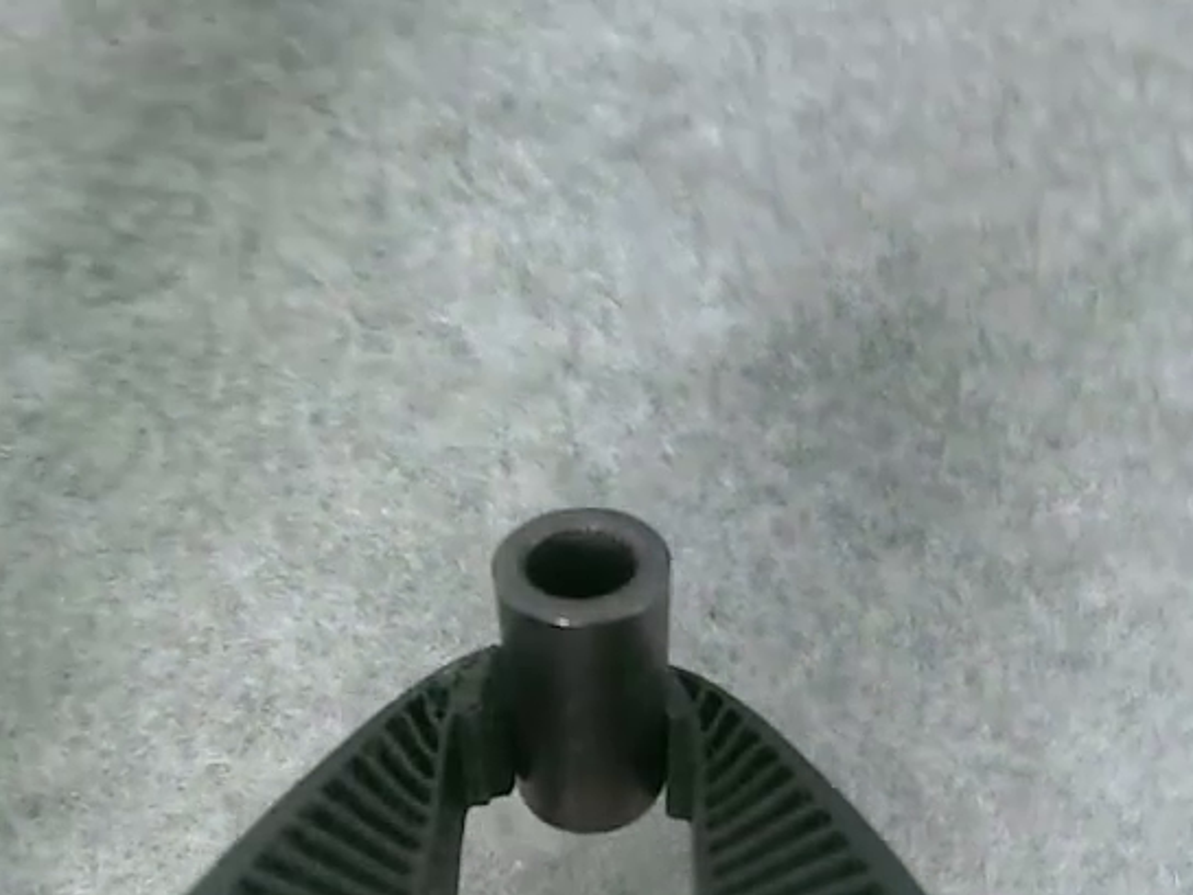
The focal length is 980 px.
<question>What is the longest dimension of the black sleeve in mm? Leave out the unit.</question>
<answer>43</answer>
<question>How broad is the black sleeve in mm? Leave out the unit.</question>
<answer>20</answer>
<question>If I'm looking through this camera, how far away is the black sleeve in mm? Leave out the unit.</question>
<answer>113</answer>
